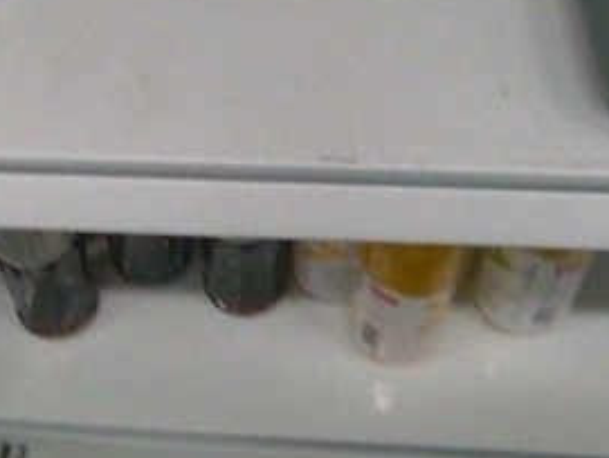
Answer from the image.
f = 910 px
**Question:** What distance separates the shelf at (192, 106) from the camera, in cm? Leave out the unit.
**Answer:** 39.3

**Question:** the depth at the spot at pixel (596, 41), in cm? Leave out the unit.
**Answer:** 41.8

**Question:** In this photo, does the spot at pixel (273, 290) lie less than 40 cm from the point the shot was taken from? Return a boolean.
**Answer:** False

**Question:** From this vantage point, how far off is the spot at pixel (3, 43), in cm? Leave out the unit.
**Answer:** 41.8

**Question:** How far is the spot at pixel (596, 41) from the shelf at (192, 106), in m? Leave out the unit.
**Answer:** 0.182

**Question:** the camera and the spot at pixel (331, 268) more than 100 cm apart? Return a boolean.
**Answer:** False

